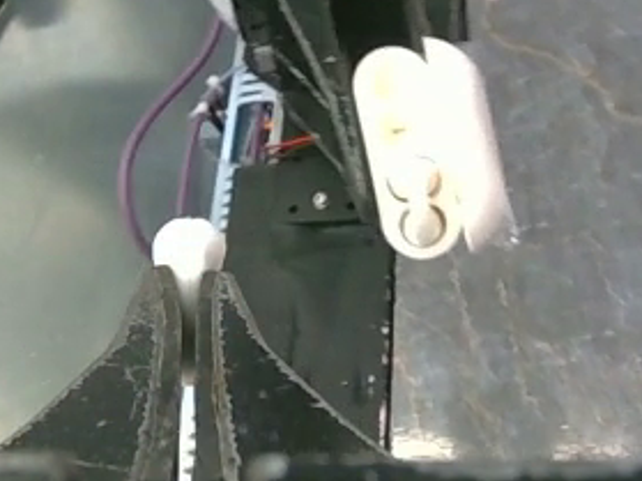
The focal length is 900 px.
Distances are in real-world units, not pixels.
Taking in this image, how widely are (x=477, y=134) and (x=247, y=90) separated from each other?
0.431 meters

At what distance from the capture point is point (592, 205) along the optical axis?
56.7cm

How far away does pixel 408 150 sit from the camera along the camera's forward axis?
281mm

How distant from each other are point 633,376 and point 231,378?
455mm

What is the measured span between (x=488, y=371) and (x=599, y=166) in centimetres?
14.9

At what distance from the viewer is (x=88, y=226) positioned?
0.655m

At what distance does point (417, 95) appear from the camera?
282 millimetres

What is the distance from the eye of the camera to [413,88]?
0.928 ft

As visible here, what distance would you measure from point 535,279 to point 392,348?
0.306 feet

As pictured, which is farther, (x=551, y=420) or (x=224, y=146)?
(x=224, y=146)

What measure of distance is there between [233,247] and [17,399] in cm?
18.0

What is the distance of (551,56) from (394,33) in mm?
324

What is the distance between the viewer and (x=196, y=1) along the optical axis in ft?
2.427

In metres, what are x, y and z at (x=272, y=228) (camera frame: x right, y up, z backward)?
(-0.034, 0.008, -0.612)

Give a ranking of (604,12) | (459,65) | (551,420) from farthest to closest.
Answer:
(604,12), (551,420), (459,65)

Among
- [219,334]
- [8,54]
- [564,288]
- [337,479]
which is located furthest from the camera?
[8,54]

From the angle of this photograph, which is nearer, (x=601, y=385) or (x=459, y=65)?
(x=459, y=65)

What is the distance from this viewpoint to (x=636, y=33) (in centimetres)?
61.7

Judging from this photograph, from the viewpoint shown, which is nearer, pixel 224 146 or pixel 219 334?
pixel 219 334

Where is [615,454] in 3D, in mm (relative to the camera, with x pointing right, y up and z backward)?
(151, -110, -499)

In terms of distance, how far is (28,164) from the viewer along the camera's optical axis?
70.1 centimetres

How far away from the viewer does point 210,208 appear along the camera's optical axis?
63.7 cm

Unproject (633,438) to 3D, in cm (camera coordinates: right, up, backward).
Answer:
(16.1, -10.2, -50.0)
